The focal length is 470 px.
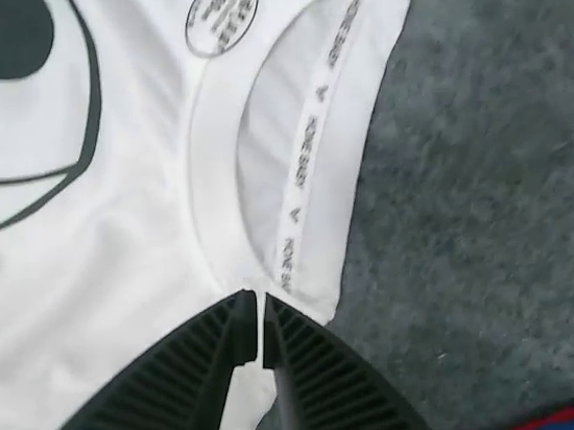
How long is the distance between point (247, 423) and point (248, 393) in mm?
15

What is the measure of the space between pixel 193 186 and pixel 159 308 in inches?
1.99

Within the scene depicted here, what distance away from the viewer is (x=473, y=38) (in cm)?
18.9

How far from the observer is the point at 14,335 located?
17.9 cm

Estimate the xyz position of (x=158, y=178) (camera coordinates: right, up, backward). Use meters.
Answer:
(-0.048, 0.014, -0.178)

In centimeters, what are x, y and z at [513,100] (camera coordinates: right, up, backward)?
(9.4, 4.7, -19.6)

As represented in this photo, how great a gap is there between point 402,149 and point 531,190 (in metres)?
0.062

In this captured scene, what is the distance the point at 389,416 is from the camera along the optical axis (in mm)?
86

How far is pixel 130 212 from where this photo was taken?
0.178 m

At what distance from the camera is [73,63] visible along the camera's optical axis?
174mm

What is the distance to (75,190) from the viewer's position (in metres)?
0.176

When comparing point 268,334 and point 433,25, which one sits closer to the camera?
point 268,334

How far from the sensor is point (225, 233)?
7.24 inches

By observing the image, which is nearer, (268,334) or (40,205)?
(268,334)

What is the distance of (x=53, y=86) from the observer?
17.5 centimetres

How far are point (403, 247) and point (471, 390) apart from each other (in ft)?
0.261
